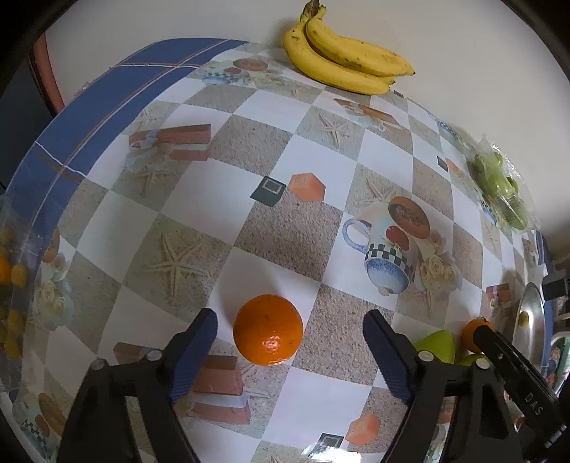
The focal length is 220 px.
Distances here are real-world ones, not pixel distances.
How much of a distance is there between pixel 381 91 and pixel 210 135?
24.8 cm

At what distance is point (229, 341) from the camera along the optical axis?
128 mm

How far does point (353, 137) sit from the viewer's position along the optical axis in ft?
0.67

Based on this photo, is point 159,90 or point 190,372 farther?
point 159,90

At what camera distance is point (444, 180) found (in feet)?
0.71

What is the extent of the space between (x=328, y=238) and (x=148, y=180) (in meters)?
0.16

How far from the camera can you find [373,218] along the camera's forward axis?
175mm

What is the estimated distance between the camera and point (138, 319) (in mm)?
119

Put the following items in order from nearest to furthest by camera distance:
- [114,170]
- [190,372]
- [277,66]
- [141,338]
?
[190,372] < [141,338] < [114,170] < [277,66]

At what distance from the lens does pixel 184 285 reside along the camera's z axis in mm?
133

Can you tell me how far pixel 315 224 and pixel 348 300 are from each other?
0.201 feet

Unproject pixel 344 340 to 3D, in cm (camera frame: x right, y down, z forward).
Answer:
(3.9, 6.3, 14.1)

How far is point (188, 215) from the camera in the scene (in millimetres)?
148

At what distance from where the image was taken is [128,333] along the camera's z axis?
114mm

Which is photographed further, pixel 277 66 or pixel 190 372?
pixel 277 66

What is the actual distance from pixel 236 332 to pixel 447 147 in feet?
1.25

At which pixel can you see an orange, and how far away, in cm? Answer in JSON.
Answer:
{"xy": [268, 334], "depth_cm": 10.1}

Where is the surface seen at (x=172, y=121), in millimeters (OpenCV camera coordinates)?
(-118, -132, 172)
